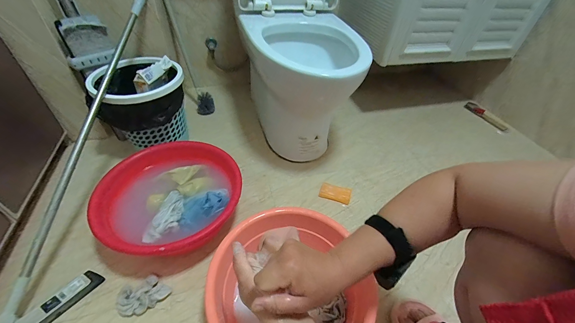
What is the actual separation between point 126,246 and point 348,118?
0.92 m

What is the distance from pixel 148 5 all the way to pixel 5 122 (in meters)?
0.55

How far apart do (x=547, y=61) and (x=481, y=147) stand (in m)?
0.39

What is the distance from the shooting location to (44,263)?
640mm

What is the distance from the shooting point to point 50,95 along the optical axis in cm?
80.4

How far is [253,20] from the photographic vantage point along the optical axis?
0.88 metres

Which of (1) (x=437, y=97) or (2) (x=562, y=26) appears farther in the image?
(1) (x=437, y=97)

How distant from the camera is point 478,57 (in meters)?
1.03

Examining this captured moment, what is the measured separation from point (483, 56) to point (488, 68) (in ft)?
0.41

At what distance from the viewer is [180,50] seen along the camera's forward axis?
1073 mm

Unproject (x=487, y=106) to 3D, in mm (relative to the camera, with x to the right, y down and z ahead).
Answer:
(928, -255, 1168)

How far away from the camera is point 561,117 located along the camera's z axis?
1026 mm

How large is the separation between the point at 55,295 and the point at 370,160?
0.95m

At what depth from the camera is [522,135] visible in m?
1.11

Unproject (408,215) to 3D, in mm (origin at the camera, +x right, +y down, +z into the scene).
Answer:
(171, 77, 358)

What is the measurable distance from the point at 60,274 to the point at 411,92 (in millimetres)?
1421

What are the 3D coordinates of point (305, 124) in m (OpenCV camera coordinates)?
(0.060, -0.122, 0.825)

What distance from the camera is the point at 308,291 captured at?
0.29 metres

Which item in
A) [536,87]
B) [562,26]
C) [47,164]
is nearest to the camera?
[47,164]

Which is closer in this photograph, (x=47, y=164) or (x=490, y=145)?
(x=47, y=164)

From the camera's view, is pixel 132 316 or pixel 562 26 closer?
pixel 132 316

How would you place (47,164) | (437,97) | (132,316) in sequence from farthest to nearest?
(437,97) > (47,164) > (132,316)

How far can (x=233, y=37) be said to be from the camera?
1.16 m
